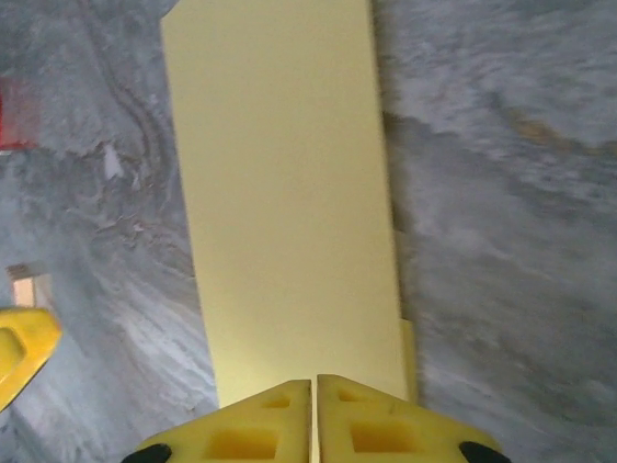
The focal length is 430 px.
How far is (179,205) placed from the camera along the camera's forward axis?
0.574ft

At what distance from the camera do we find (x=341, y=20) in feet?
0.34

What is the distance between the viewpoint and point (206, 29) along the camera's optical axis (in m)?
0.14

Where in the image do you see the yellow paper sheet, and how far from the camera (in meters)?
(282, 191), 0.130 meters

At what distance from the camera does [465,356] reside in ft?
0.32

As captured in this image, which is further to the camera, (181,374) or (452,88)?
(181,374)

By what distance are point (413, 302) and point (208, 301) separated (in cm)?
9.6

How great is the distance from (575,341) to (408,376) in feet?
0.14

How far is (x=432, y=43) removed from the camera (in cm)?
8.9

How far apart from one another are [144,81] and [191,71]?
0.04 meters

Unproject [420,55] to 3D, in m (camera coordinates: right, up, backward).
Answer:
(0.024, 0.038, -0.091)

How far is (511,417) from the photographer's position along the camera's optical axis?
0.300ft

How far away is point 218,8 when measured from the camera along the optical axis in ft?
0.44

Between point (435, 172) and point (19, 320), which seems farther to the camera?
point (19, 320)

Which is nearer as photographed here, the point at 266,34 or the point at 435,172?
the point at 435,172

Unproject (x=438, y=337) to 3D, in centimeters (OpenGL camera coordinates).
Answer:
(3.1, -2.5, -10.1)

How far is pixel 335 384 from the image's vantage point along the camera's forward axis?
85 mm

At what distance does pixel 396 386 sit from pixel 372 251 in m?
0.04
